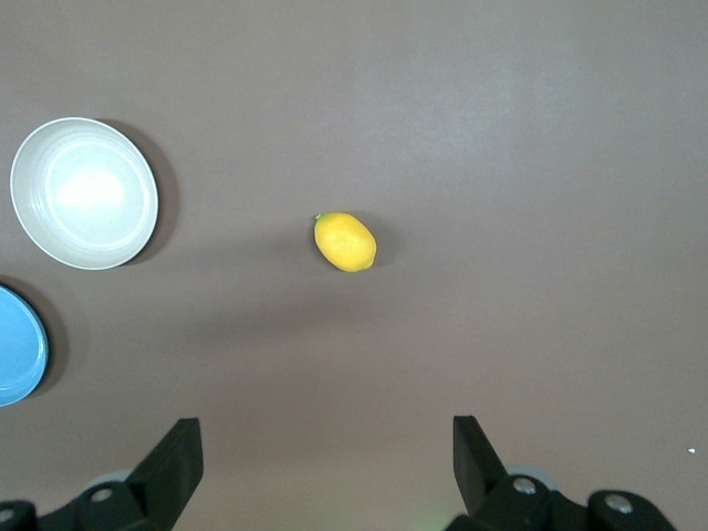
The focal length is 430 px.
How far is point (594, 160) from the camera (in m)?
0.527
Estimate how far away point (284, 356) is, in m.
0.602
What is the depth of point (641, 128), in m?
0.517
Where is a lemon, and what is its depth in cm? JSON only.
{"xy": [344, 242], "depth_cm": 52.3}
